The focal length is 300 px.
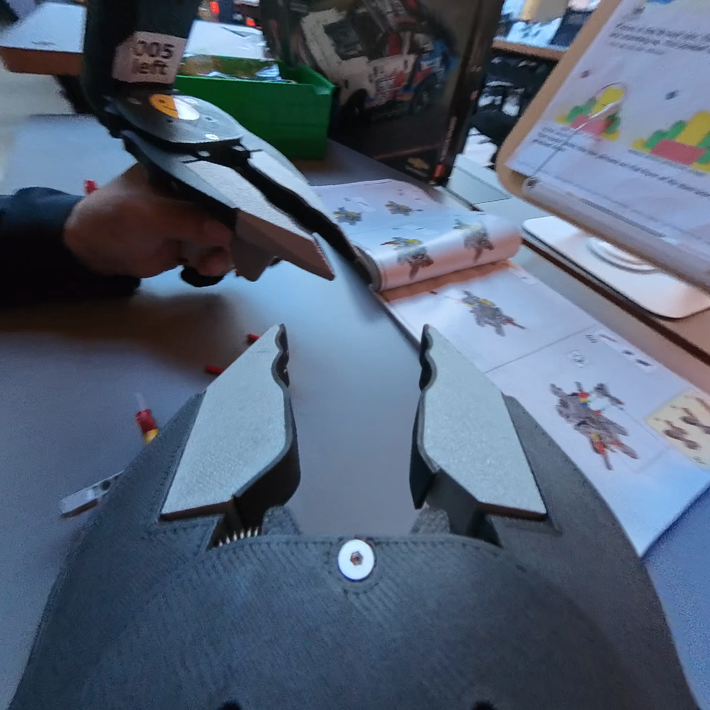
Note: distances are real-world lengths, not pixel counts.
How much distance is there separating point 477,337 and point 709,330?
276 millimetres

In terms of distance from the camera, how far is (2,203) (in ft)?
0.708

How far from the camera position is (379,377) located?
0.236m

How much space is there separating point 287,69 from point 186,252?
1.921 ft

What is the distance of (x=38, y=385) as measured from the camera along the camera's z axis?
202 millimetres

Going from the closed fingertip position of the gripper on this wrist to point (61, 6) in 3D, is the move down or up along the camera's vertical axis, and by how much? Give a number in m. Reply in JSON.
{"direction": "up", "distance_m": 1.100}

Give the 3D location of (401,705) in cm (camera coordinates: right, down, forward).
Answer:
(0.6, 4.3, 3.6)

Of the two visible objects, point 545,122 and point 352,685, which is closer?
point 352,685

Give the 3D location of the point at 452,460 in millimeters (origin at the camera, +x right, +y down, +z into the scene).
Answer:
(23, 25, 71)

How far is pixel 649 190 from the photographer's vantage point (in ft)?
0.940

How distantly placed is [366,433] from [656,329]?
1.107 ft

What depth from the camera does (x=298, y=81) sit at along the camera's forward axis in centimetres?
59.1

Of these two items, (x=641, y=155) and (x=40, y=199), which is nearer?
(x=40, y=199)

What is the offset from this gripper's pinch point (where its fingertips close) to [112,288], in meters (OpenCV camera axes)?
(-0.209, -0.043, 0.105)

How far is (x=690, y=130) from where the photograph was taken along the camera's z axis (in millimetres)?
271

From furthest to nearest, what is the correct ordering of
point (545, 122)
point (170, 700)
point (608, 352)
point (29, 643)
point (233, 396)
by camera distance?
1. point (545, 122)
2. point (608, 352)
3. point (29, 643)
4. point (233, 396)
5. point (170, 700)

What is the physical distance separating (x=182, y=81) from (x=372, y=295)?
40.1 cm

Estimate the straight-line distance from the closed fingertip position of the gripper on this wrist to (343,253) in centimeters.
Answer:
8.1

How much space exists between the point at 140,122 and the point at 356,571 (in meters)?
0.233

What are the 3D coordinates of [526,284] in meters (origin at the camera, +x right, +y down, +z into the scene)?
(0.191, -0.078, 0.332)

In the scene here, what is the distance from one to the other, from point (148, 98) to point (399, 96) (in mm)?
443

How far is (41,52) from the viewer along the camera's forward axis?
50.1 centimetres

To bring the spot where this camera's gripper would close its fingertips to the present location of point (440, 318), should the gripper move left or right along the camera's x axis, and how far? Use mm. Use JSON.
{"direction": "right", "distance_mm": 81}

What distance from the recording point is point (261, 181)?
200 millimetres

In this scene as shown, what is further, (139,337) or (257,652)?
(139,337)

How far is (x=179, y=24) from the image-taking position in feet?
0.534

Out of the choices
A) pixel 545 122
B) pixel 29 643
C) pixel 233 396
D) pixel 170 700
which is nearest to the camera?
pixel 170 700
